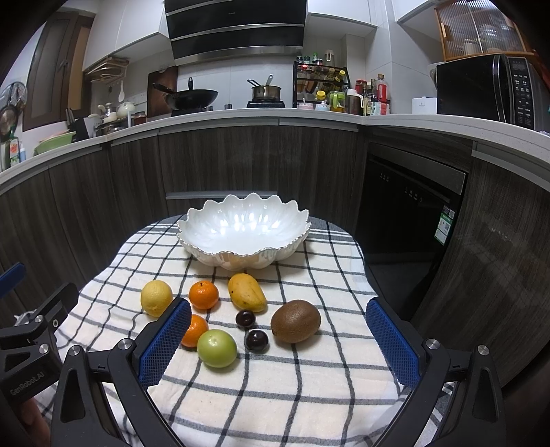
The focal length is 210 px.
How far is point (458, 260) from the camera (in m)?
0.324
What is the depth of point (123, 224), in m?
1.044
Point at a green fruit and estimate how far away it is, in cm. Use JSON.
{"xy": [217, 347], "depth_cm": 19.9}
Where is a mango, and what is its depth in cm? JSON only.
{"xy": [246, 292], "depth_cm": 29.6}
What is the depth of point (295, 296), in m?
0.330
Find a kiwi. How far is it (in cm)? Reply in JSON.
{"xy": [296, 320], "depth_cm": 23.4}
